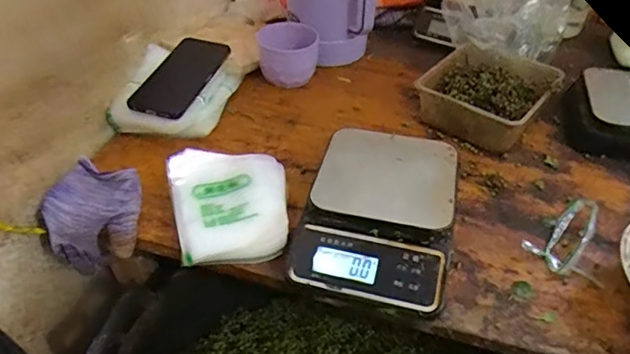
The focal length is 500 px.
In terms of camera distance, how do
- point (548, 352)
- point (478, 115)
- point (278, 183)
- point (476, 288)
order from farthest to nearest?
point (478, 115) > point (278, 183) > point (476, 288) > point (548, 352)

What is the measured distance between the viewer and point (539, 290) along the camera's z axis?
0.496 metres

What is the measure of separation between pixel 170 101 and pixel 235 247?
0.249 meters

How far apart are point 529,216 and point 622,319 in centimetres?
14.3

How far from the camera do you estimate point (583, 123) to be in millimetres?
667

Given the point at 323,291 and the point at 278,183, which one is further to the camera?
the point at 278,183

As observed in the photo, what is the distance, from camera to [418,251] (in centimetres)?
49.3

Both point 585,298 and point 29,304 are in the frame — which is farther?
point 29,304

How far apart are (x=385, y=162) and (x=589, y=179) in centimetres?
27.2

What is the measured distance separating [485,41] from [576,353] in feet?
1.587

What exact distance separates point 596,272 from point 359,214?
25.0cm

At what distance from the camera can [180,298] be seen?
68.0 centimetres

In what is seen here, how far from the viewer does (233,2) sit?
39.58 inches

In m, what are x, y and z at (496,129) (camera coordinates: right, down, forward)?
(0.233, -0.061, 0.649)

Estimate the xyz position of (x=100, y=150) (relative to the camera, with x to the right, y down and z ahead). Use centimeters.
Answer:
(-27.8, -3.4, 65.3)

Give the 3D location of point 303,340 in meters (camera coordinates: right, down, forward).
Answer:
(-0.016, 0.224, 0.695)

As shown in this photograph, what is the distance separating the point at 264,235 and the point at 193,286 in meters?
0.216

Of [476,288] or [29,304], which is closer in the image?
[476,288]

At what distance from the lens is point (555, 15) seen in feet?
2.555

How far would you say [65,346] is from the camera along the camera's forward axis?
651 millimetres

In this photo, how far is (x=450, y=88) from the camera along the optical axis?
72.6 cm

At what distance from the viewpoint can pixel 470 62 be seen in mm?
753

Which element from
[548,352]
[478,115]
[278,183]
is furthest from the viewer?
[478,115]
